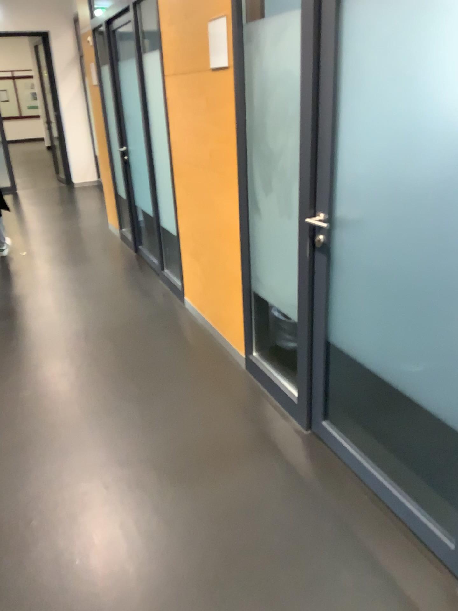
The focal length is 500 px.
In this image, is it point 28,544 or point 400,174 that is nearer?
point 400,174

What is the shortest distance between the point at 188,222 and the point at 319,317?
4.88 feet

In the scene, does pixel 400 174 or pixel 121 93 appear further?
pixel 121 93

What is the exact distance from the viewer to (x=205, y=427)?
2.40 metres

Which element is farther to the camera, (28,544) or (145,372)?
(145,372)

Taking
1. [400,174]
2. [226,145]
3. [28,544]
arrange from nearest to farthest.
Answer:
[400,174] < [28,544] < [226,145]

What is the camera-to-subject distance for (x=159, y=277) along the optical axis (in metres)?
4.31

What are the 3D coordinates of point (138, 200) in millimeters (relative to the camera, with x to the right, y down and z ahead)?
(-848, -930, 4766)

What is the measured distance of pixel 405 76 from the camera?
142 centimetres

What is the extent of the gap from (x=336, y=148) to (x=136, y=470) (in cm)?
153

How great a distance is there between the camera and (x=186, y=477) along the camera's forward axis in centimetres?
209

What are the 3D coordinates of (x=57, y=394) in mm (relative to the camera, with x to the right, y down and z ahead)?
(-926, 515, 2732)

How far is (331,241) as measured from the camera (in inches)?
77.2

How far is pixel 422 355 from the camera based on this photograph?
158 cm

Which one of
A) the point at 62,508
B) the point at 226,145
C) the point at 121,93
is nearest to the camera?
the point at 62,508

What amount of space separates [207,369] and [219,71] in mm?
1583

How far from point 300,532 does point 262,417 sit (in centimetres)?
70

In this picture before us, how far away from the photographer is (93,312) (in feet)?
12.2

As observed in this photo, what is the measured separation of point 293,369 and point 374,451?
0.58 meters

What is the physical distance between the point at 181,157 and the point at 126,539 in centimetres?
220

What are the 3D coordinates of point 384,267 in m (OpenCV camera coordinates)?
(0.52, -0.10, 1.68)

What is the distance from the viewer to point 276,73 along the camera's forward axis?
201 cm

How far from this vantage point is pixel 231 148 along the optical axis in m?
2.51
